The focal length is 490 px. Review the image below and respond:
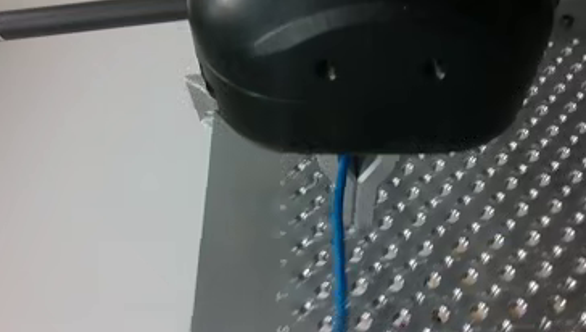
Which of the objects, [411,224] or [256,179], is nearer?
[411,224]

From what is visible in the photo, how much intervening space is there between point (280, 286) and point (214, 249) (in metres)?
0.049

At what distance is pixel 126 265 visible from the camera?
0.330 m

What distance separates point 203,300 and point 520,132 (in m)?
0.232

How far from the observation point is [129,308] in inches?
12.16

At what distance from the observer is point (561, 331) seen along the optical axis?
23.6cm

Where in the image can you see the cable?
(342, 263)

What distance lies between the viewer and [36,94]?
0.470 m

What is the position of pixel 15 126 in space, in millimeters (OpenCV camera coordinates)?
(-241, -34, 442)

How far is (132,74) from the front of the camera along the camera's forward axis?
470 mm

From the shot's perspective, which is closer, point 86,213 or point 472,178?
point 472,178

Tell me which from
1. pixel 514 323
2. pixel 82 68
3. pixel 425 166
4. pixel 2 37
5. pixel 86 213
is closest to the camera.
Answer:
pixel 514 323

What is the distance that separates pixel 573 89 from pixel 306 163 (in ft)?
0.657

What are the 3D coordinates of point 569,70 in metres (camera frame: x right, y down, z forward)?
(0.206, -0.071, 0.360)

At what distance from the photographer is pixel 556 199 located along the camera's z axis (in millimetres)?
287

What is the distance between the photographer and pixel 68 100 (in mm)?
457

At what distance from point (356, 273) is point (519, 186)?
0.385 feet

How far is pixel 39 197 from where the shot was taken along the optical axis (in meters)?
0.382
